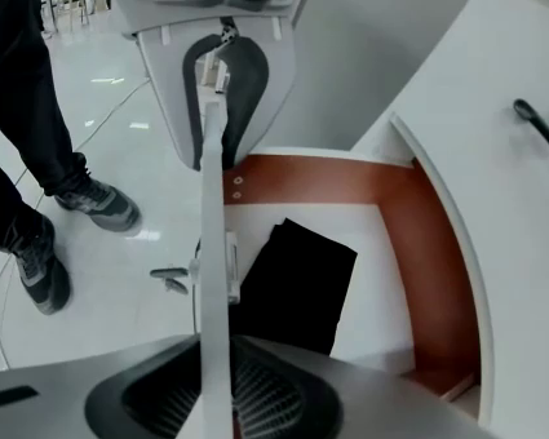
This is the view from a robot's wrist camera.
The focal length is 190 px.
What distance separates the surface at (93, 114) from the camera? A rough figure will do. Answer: 53 centimetres
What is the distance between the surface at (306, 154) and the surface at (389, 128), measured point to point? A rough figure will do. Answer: 10 centimetres
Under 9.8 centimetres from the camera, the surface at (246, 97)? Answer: No
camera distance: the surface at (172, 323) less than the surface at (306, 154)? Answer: No
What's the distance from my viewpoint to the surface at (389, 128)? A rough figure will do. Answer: 21 centimetres
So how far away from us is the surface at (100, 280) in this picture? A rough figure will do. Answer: 33 centimetres
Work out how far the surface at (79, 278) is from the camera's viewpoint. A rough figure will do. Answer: 31 centimetres
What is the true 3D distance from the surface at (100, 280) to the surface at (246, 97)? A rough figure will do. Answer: 50 centimetres
